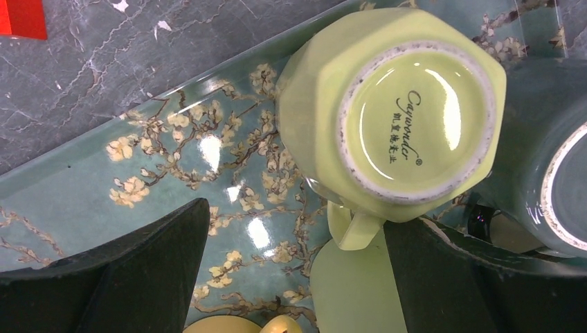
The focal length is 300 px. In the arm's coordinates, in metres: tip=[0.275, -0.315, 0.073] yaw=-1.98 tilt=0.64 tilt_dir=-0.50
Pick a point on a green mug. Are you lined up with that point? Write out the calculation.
Green mug: pixel (394, 117)
Where the gripper would land, going straight down: (289, 175)
Error right in the image ≈ 0.026 m
Error up in the image ≈ 0.047 m
Image right, in the arm's axes = (cos(yaw), sin(yaw)) = (cos(-1.98), sin(-1.98)) = (-0.398, -0.917)
Image up, in the arm's axes = (-sin(yaw), cos(yaw)) = (0.917, -0.398)
Move = error right × image right + error up × image up = 0.026 × (-0.398, -0.917) + 0.047 × (0.917, -0.398) = (0.033, -0.043) m
Goal = tip + move = (0.275, -0.315) + (0.033, -0.043) = (0.308, -0.358) m
Distance to move = √(0.033² + (-0.043)²) = 0.054 m
Lined up (within 0.02 m)? 0.054 ≥ 0.02, so no
